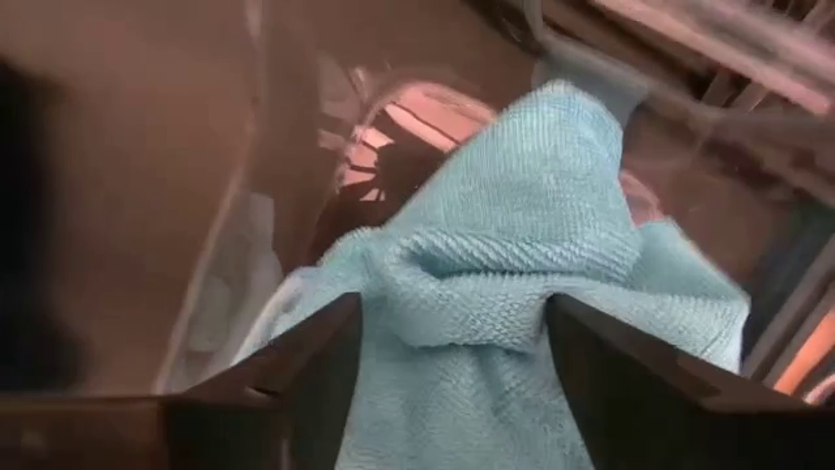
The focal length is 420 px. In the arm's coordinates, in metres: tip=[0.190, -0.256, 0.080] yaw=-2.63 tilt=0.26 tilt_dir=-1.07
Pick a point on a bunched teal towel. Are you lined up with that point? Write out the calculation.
Bunched teal towel: pixel (509, 248)
Spot straight below the gripper: (461, 310)
Gap right in the picture ≈ 0.012 m
Gap up in the picture ≈ 0.016 m
Picture right, in the arm's axes = (cos(yaw), sin(yaw)) = (cos(-2.63), sin(-2.63)) = (-0.872, -0.490)
Picture up, in the arm's axes = (-sin(yaw), cos(yaw)) = (0.490, -0.872)
Move = gap right × picture right + gap up × picture up = 0.012 × (-0.872, -0.490) + 0.016 × (0.490, -0.872) = (-0.003, -0.020) m
New position = tip + move = (0.190, -0.256) + (-0.003, -0.020) = (0.187, -0.276) m
Distance to move = √((-0.003)² + (-0.020)²) = 0.02022 m
Lined up (within 0.02 m)? 0.02022 ≥ 0.02, so no
